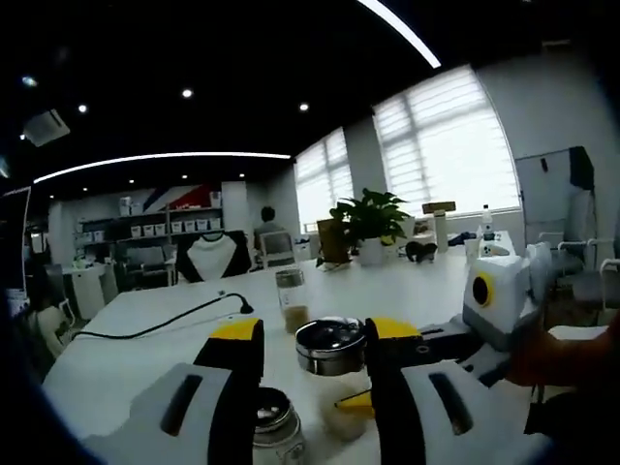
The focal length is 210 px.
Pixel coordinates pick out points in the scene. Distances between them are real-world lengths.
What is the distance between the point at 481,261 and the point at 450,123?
2.490m

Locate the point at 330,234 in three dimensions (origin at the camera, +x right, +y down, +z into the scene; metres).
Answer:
(0.078, 0.024, 1.115)

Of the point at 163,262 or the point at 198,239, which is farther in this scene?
the point at 163,262

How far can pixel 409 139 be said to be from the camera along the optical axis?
225.3 centimetres

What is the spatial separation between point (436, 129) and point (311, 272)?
224.1 cm

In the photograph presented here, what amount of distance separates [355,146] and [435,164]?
135.6 cm

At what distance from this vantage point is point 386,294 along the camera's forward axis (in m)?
0.517

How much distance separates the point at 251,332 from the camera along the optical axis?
0.088m

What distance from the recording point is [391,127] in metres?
2.425

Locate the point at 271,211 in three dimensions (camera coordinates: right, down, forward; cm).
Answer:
(-66.2, -27.7, 294.8)

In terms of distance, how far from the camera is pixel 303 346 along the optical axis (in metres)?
0.120

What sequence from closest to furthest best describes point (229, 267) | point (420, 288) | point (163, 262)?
1. point (420, 288)
2. point (229, 267)
3. point (163, 262)

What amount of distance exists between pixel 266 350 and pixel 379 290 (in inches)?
14.83

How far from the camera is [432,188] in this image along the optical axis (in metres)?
2.112

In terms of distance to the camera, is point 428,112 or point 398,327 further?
point 428,112

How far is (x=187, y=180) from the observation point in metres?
4.404

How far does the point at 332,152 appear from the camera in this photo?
11.354 ft
